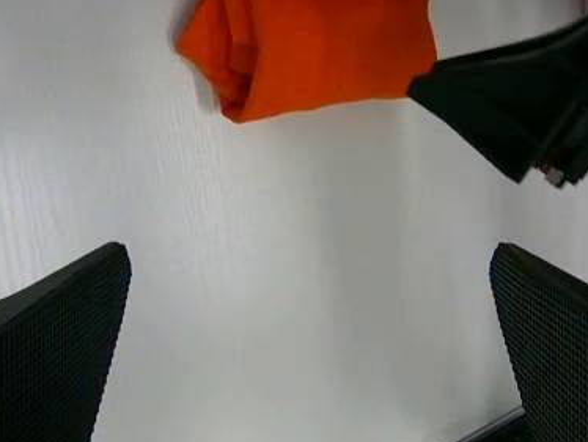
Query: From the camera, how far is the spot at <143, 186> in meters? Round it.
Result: 0.38 meters
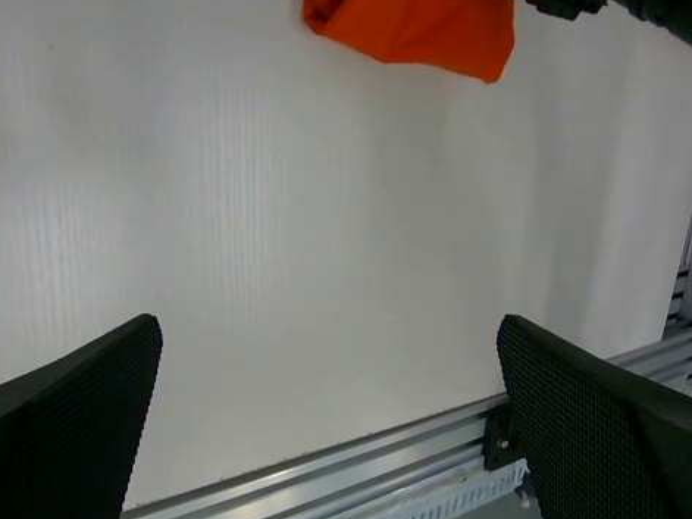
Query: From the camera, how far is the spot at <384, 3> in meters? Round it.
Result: 0.35 meters
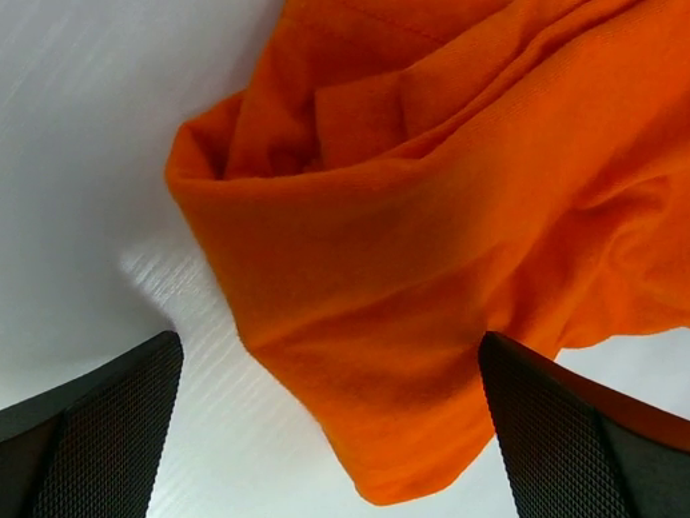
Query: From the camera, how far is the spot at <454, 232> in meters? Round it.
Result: 0.12 meters
